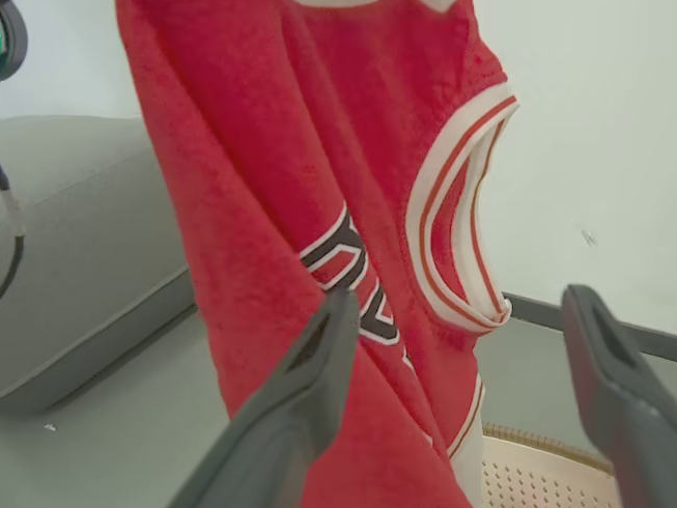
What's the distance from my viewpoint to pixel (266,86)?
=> 5.7 inches.
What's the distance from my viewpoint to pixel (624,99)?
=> 18.8 inches.
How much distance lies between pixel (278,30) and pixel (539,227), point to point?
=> 22.5 inches.
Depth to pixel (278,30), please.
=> 5.8 inches.
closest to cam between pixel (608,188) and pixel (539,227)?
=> Pixel (608,188).
